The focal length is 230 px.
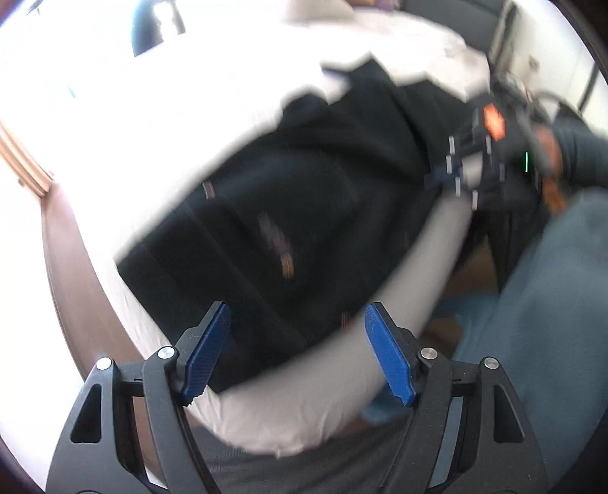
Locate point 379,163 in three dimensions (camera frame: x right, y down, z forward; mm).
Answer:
(110, -111, 293)

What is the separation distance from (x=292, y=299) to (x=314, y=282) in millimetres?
31

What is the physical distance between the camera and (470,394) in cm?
5.4

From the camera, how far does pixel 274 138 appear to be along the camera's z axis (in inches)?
11.70

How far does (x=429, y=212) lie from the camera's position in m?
0.281

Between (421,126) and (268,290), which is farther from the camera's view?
(421,126)

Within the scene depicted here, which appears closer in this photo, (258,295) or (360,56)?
(258,295)

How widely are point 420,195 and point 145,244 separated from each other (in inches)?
13.58

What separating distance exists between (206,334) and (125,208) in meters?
0.354

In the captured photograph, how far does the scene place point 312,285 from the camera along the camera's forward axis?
24.4cm

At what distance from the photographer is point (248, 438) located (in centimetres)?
18.6

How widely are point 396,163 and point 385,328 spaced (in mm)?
268

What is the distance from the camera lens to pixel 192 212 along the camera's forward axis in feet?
0.708

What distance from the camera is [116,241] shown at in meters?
0.287

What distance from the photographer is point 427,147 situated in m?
0.314

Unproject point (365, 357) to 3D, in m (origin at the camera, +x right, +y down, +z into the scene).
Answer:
(0.070, 0.119, 0.221)

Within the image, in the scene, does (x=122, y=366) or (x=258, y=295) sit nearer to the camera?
(x=122, y=366)
